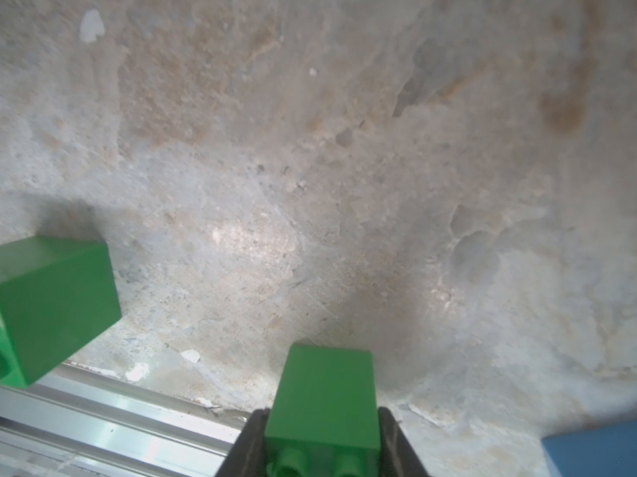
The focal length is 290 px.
Camera-to-floor near (x=365, y=160) range? Measure in meters. 0.091
Camera-to-spot at (x=539, y=102) range? Measure in meters. 0.080
Camera-to-spot at (x=453, y=312) range? Measure in meters. 0.101
